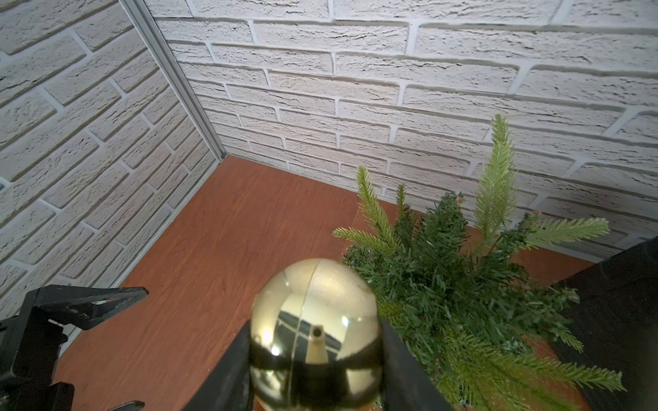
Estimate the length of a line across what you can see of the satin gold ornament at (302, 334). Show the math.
Actual size: about 4.3 cm
Opposite edges: (250, 334), (380, 334)
Size in the image = 380 - 250 = 130 px
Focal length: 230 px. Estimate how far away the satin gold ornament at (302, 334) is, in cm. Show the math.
Depth = focal length * actual size / size in the image = 230 * 4.3 / 130 = 7.6 cm
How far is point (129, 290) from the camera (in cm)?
24.0
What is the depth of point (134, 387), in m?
0.478
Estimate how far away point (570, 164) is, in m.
0.398
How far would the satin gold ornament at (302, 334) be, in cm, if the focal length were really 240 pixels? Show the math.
Depth = focal length * actual size / size in the image = 240 * 4.3 / 130 = 7.9 cm
